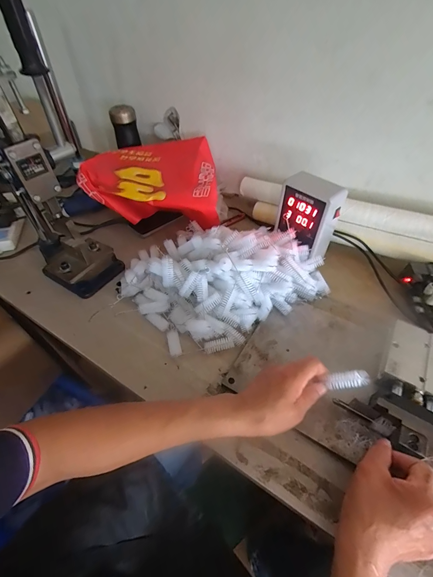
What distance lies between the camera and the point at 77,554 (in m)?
0.381

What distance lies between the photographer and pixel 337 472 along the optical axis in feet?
1.185

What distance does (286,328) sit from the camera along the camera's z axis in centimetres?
50.5

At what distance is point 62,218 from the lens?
51.0 centimetres

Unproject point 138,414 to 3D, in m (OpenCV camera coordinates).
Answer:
(-0.096, 0.155, 0.339)

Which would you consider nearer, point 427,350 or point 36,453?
point 36,453

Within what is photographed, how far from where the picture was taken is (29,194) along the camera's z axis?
442mm

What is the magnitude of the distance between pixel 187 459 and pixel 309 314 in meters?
0.350

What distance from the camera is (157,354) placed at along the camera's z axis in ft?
1.555

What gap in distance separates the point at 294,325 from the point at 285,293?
2.46 inches

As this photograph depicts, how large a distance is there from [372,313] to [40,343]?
33.73 inches

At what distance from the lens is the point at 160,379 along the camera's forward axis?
45.2 centimetres

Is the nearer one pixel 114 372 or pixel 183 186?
pixel 114 372

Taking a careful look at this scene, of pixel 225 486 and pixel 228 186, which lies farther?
pixel 228 186

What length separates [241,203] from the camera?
841mm

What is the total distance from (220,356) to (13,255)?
0.567 meters

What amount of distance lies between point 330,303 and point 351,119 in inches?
15.17

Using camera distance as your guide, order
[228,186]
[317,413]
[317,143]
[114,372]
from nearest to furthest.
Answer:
1. [317,413]
2. [114,372]
3. [317,143]
4. [228,186]

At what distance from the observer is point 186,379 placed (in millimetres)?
452

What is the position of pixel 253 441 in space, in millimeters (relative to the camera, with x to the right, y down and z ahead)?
(51, 213, 383)

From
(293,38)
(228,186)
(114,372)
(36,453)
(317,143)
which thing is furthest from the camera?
(228,186)

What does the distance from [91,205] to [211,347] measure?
571 mm

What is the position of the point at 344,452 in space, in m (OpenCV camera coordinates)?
(0.171, 0.219, 0.367)
